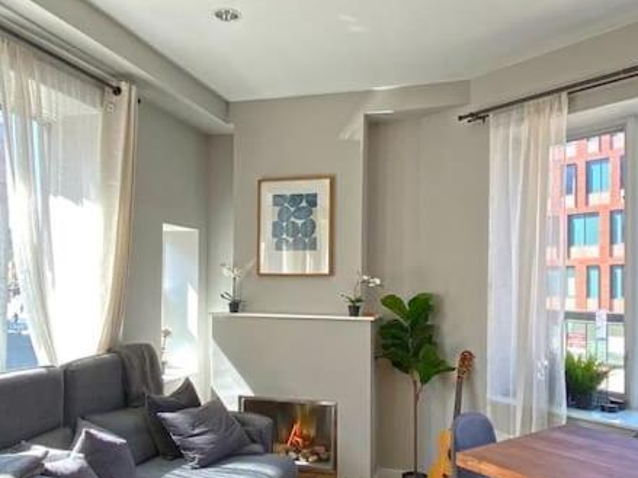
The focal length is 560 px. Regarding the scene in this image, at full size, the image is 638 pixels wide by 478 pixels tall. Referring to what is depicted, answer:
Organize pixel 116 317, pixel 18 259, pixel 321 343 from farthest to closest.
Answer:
pixel 321 343
pixel 116 317
pixel 18 259

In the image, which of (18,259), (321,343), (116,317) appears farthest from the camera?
(321,343)

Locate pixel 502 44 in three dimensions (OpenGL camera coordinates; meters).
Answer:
(1.07, 1.12, -3.35)

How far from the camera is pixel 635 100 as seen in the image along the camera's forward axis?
3.07m

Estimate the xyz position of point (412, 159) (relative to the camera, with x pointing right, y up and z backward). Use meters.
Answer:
(0.69, 0.57, -4.17)

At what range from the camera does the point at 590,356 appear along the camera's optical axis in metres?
3.36

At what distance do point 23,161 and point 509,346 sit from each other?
2.90 metres

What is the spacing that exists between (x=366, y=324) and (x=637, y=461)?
1948 mm

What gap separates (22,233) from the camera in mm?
2794

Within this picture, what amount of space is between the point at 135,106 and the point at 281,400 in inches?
87.8

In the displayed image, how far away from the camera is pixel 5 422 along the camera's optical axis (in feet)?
7.79

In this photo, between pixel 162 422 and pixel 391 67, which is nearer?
pixel 162 422

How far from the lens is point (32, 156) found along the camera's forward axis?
283 centimetres

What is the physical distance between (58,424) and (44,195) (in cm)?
118

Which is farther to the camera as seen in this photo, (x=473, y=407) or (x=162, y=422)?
(x=473, y=407)

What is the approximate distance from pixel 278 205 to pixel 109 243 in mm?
1350

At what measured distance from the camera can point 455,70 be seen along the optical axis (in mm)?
3744

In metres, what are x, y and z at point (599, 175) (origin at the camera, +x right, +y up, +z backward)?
(1.71, 0.38, -3.45)

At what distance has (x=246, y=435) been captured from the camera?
10.7ft

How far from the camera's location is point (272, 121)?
4325 mm

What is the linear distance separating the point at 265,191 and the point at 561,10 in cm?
227

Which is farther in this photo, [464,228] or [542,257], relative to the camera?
[464,228]

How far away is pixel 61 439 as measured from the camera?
8.64ft
